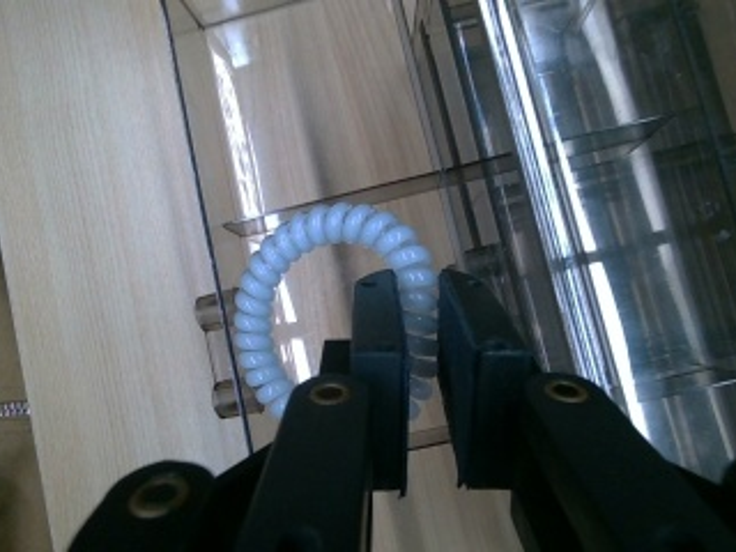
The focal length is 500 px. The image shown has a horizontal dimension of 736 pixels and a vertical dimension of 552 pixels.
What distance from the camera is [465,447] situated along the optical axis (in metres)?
0.079

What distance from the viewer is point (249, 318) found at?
4.33 inches

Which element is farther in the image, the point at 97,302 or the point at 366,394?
the point at 97,302

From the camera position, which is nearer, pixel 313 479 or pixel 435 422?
pixel 313 479

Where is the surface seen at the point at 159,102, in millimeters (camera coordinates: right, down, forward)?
(-99, -83, 238)

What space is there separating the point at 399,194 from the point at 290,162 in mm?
52

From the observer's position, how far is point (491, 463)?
3.10 inches

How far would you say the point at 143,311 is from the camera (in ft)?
0.750

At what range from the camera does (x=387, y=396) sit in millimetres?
77

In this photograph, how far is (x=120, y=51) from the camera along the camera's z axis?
241mm

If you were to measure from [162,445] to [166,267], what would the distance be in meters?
0.079

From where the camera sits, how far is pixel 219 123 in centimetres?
23.6

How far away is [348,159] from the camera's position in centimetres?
23.2

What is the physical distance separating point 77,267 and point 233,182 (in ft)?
0.270

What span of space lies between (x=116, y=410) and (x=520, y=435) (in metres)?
0.206

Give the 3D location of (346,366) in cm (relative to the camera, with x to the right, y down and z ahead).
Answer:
(-0.4, 1.5, 8.4)

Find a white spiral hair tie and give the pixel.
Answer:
[284,258]
